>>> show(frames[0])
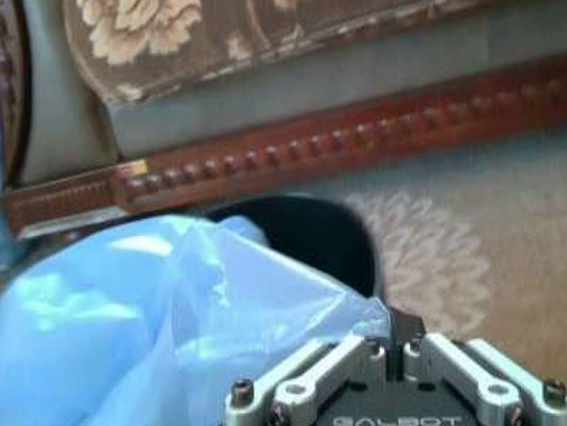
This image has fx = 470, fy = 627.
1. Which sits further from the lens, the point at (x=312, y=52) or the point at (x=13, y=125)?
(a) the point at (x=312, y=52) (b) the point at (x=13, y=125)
b
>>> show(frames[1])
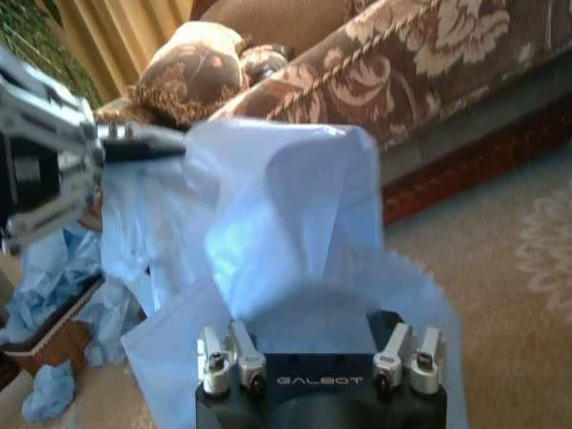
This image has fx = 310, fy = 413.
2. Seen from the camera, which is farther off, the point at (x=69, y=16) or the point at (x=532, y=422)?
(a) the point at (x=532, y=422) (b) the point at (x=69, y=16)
b
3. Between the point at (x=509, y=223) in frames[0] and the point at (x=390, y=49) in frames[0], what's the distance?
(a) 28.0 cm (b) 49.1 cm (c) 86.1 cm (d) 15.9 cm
a
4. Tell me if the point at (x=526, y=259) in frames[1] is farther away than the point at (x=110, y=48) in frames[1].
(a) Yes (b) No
b
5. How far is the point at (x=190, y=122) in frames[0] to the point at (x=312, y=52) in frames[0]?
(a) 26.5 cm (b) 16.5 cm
a
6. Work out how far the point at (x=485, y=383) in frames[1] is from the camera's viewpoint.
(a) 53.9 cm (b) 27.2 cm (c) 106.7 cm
a
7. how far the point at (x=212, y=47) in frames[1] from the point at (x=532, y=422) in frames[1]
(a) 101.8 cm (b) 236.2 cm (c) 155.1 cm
a
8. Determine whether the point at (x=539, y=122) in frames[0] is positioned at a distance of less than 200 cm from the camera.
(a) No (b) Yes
b
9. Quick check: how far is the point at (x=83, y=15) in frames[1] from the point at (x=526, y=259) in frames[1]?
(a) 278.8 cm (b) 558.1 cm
a
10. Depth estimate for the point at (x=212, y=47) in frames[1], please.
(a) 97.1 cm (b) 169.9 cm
a
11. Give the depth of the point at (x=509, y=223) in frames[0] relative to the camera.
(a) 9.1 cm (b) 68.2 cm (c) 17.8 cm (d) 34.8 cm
b
